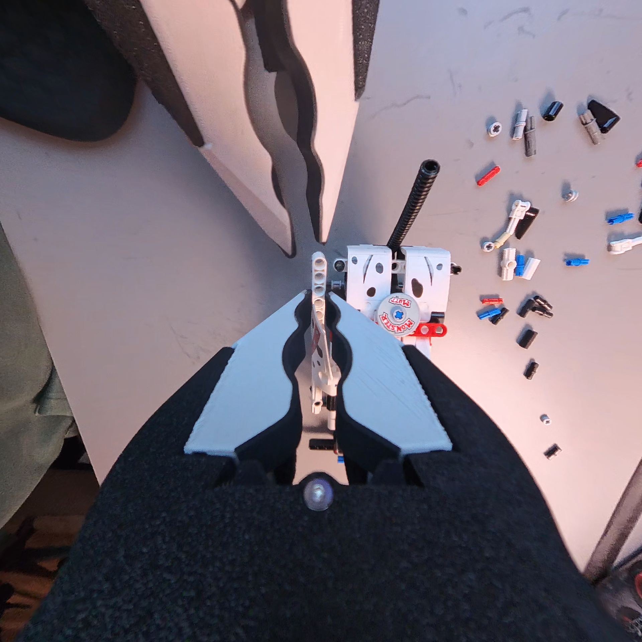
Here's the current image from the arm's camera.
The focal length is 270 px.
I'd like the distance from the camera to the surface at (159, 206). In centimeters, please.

20.6 cm

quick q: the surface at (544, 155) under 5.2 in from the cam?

No

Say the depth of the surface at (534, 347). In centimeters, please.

23.8 cm

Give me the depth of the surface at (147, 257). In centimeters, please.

21.9 cm

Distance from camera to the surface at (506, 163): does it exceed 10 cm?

Yes

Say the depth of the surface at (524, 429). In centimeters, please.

26.8 cm

